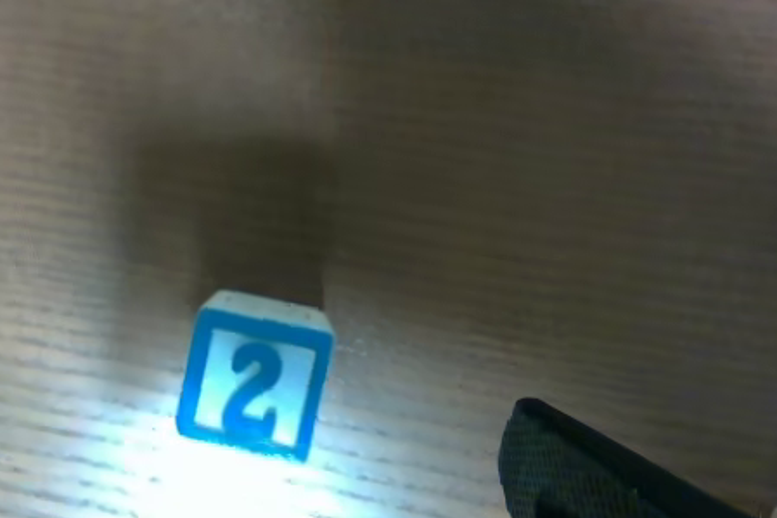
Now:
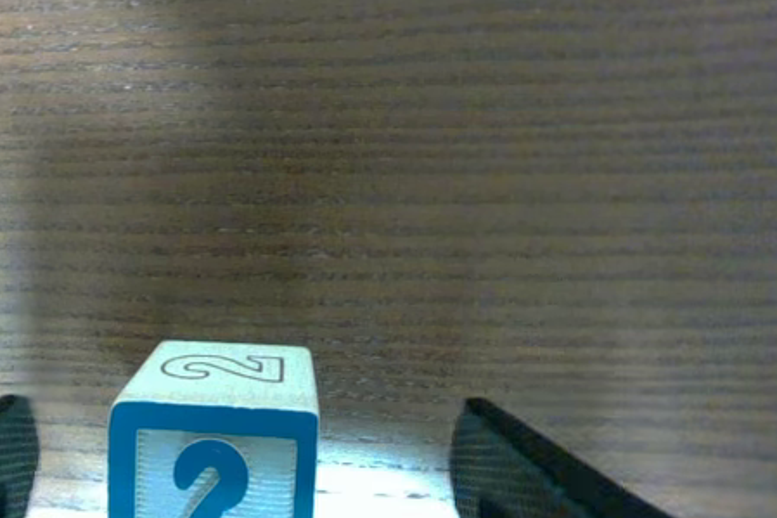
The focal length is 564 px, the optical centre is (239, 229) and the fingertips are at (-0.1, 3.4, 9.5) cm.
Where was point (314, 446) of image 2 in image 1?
[327, 359]
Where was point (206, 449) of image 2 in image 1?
[255, 348]
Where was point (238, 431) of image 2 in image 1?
[278, 340]
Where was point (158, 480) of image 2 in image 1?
[221, 365]
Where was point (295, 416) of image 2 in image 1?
[318, 334]
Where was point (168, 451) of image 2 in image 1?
[230, 346]
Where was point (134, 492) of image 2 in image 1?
[204, 371]
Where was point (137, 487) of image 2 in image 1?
[207, 368]
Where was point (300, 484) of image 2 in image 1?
[313, 381]
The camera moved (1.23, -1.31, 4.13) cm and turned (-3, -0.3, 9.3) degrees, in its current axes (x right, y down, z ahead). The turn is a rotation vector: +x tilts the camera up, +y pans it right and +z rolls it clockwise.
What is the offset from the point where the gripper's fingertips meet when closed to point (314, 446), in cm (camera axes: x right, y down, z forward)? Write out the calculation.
In image 1: (327, 359)
Lens distortion: small
Corrected for the turn = (327, 359) rotated by (3, 0.3, -9.3) degrees = (346, 313)
Disparity in y = 313 - 446 = -133 px
Pixels from centre = 313 - 229 = 84 px
Depth = (focal length * move down - pixels from centre * move ahead) / disparity = (564 * (-1.31) - 84 * 4.13) / (-133) = (-738.84 - 346.92) / (-133) = -1085.76 / (-133) = 8.2 cm
Right of the camera = (x - centre x) * depth / focal length = (314 - 239) * 8.2 / 564 = 1.1 cm
Down from the camera = (y - centre y) * depth / focal length = (446 - 229) * 8.2 / 564 = 3.2 cm
From the fingertips = (right, down, depth) - fingertips = (1.1, 3.2, 8.2) - (-0.1, 3.4, 9.5) = (1.2, -0.2, -1.3) cm
Is that point where the fingertips would close? yes
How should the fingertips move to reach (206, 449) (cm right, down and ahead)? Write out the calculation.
In image 1: (255, 348)
Lens distortion: small
Corrected for the turn = (255, 348) rotated by (3, 0.3, -9.3) degrees = (274, 313)
Disparity in y = 313 - 449 = -136 px
Pixels from centre = 313 - 229 = 84 px
Depth = (focal length * move down - pixels from centre * move ahead) / disparity = (564 * (-1.31) - 84 * 4.13) / (-136) = (-738.84 - 346.92) / (-136) = -1085.76 / (-136) = 8.0 cm
Right of the camera = (x - centre x) * depth / focal length = (206 - 239) * 8.0 / 564 = -0.5 cm
Down from the camera = (y - centre y) * depth / focal length = (449 - 229) * 8.0 / 564 = 3.1 cm
From the fingertips = (right, down, depth) - fingertips = (-0.5, 3.1, 8.0) - (-0.1, 3.4, 9.5) = (-0.4, -0.3, -1.5) cm
Is that point where the fingertips would close? yes
